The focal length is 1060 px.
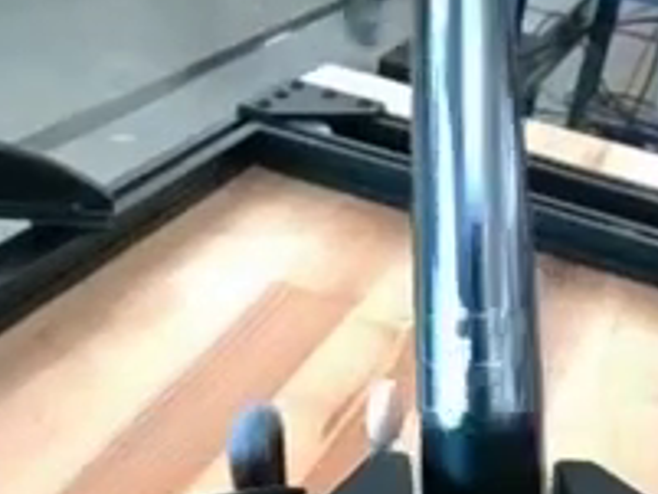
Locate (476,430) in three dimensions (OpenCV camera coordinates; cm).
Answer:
(1.4, 1.7, 9.7)

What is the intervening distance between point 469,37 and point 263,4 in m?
3.69

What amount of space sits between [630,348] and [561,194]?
0.13 metres

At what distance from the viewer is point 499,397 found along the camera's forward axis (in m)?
0.10

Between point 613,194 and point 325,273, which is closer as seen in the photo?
point 325,273

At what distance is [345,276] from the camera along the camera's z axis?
447 mm

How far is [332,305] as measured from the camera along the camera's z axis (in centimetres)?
42.4

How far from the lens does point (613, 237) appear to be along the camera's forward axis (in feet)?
1.58

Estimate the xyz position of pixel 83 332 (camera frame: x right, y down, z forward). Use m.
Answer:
(-0.086, 0.031, 0.382)

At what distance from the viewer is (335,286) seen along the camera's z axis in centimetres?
43.8

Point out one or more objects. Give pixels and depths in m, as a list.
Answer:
- upright brush [459, 224]: 0.102 m

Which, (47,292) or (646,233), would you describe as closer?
(47,292)

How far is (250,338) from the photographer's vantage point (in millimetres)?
395

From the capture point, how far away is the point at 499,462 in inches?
3.80

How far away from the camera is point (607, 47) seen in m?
2.43

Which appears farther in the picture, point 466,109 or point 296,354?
point 296,354

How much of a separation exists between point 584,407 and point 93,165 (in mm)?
2160

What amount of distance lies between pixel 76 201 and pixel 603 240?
9.23 inches
